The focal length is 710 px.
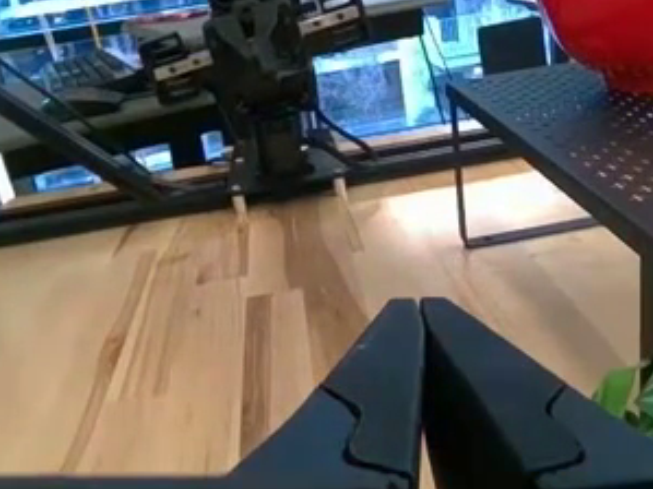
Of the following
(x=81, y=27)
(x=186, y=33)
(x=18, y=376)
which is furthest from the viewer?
(x=81, y=27)

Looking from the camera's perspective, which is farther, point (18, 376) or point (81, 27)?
point (81, 27)

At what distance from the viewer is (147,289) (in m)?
0.599

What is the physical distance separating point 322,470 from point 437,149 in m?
0.742

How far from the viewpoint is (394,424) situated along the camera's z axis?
67 millimetres

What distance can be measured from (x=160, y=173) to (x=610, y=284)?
58.3 centimetres

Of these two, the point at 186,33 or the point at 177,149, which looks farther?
the point at 177,149

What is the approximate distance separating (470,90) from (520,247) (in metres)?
0.139

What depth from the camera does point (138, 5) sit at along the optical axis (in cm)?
346.6

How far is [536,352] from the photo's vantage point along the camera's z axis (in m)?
0.424

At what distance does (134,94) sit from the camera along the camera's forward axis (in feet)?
3.526

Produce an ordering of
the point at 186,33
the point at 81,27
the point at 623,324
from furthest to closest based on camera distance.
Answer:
the point at 81,27 > the point at 186,33 > the point at 623,324

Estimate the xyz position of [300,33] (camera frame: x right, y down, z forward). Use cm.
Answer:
(-2.0, -17.0, 56.4)

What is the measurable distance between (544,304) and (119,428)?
28.0cm

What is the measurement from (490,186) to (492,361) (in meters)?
0.637

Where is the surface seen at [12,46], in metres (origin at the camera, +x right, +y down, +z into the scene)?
(-1.555, -0.985, 3.530)

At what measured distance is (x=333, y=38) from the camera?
58.0 centimetres

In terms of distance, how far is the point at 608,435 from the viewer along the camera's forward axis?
6.4 cm

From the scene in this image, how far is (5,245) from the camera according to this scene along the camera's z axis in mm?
755

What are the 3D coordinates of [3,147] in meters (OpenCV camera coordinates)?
(-0.392, -0.120, 0.875)

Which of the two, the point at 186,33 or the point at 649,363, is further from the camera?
the point at 186,33

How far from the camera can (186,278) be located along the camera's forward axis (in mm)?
605
